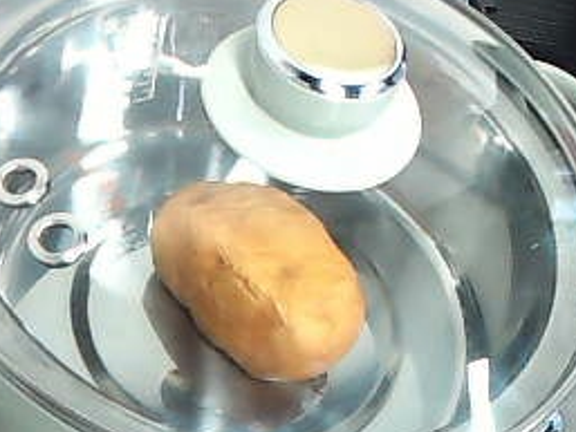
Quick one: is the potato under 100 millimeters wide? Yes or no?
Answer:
Yes.
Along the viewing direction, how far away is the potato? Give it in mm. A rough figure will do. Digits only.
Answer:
369
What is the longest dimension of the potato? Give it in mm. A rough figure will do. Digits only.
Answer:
87
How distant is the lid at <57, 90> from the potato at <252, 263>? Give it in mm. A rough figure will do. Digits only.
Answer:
98
